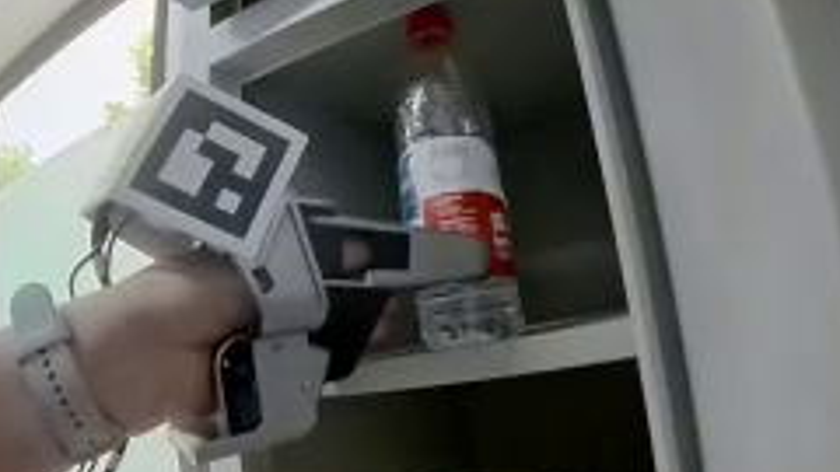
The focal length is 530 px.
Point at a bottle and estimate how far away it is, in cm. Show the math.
Position in the image: (446, 162)
Opposite edges: (402, 183), (495, 169)
Apparent size = √((495 - 402)² + (183 - 169)²) = 94 px
True size ≈ 5.7 cm
Distance = focal length × true size / apparent size = 530 × 5.7 / 94 = 32.1 cm
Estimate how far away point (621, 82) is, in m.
0.230
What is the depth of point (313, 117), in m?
0.417
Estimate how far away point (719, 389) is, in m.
0.182
